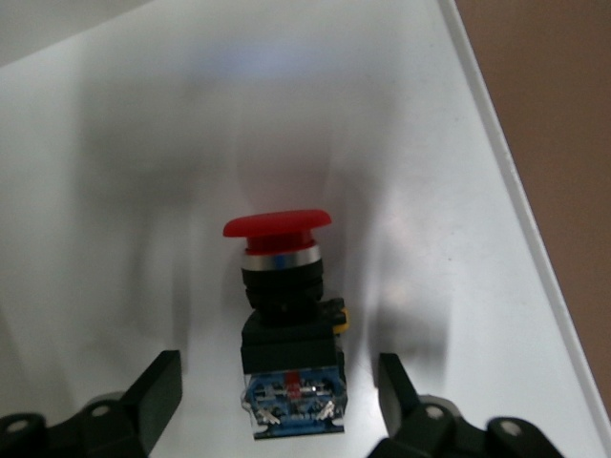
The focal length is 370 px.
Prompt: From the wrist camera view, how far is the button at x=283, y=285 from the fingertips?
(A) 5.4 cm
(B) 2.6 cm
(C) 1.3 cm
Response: A

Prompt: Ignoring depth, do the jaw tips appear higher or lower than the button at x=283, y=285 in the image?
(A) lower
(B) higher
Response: A

